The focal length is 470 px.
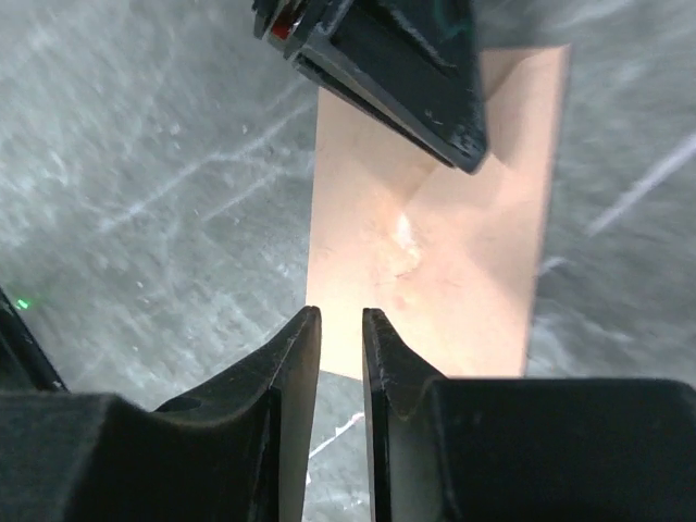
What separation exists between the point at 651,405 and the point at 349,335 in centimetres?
21.7

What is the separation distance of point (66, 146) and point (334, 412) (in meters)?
0.25

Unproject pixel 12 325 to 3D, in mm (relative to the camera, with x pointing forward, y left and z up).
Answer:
(367, 259, -50)

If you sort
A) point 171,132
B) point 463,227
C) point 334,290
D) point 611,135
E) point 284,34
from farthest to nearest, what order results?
1. point 171,132
2. point 334,290
3. point 463,227
4. point 611,135
5. point 284,34

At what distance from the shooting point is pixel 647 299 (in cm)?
18.8

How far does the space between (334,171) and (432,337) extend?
0.314 ft

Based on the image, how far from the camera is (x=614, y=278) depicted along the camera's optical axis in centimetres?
19.2

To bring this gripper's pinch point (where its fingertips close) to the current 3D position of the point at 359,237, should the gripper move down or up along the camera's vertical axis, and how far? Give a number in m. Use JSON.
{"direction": "up", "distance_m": 0.030}

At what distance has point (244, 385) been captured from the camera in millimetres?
86

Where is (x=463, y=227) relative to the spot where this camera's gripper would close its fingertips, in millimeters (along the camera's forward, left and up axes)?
(65, -55, 33)

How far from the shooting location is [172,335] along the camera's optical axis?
0.989 ft

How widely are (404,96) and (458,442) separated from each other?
0.474 feet

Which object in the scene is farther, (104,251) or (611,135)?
(104,251)

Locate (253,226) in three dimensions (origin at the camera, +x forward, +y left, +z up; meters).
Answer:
(0.264, 0.052, 0.019)

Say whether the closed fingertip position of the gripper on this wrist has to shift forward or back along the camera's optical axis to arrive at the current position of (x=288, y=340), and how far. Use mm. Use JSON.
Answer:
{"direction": "back", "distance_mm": 37}

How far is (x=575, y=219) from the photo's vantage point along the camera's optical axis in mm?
195

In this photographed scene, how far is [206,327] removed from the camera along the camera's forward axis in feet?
0.94

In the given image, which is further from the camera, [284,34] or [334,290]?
[334,290]

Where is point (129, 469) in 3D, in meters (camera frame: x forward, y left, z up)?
(0.038, 0.017, -0.017)

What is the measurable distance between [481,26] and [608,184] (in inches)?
3.39

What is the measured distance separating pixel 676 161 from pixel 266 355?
0.17 meters

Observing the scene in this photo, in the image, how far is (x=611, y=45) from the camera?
18.2cm

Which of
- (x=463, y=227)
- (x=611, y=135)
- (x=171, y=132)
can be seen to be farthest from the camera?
(x=171, y=132)

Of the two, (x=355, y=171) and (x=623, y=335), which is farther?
(x=355, y=171)

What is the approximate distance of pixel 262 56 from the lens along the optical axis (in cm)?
24.8

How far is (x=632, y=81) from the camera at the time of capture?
18.0 centimetres

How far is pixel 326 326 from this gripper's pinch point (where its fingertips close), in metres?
0.10
